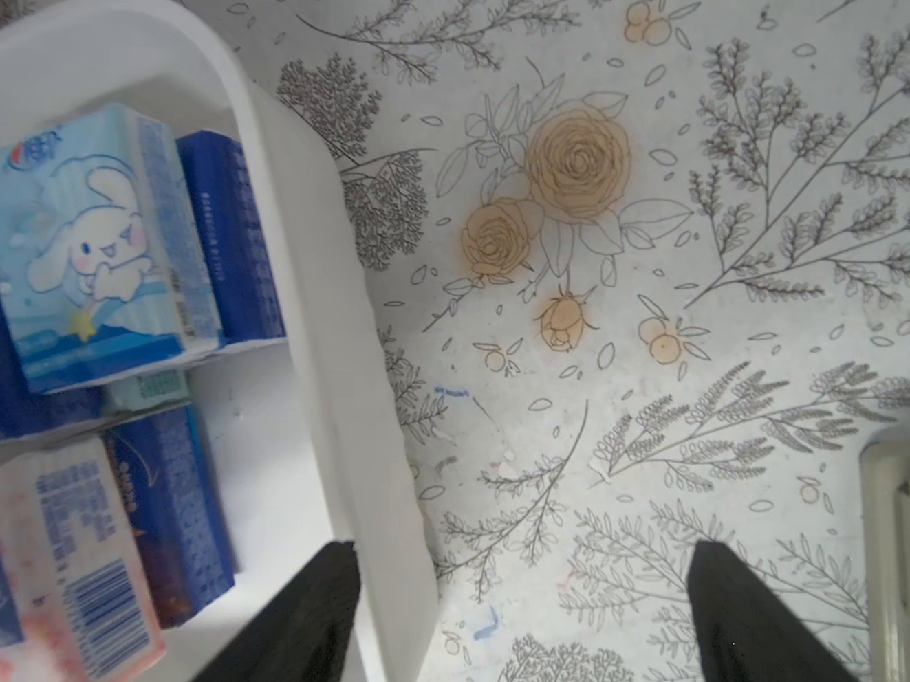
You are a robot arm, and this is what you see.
quick one: does the soft pink rectangular tissue packet at (36, 542) have to move left or right to line up with the gripper?
1: right
2: left
-> 1: right
From the camera's view, does the gripper sit left or right of the light blue cartoon packet at (96, 259)?
1: left
2: right
-> 2: right
Which sideways move, left or right, gets the gripper away from the white storage box at (18, 87)?
1: right
2: left
-> 1: right
Would the gripper fingertips undershoot the white storage box at (18, 87) given a forward move of 5.7 centimetres?
1: Yes
2: No
-> 1: Yes
To reach the soft pink rectangular tissue packet at (36, 542), which vertical direction in the picture must the white storage box at (18, 87) travel?
1: down
2: up
-> 1: down
Image-space vertical direction needed to move the soft pink rectangular tissue packet at (36, 542) onto the light blue cartoon packet at (96, 259): up or down?
1: up
2: down
-> 1: up
